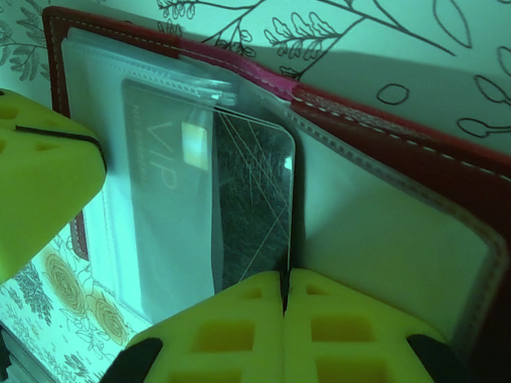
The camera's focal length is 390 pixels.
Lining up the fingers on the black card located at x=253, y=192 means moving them 0.007 meters left and 0.022 meters up.
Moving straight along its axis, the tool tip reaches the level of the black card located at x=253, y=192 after 0.009 meters.
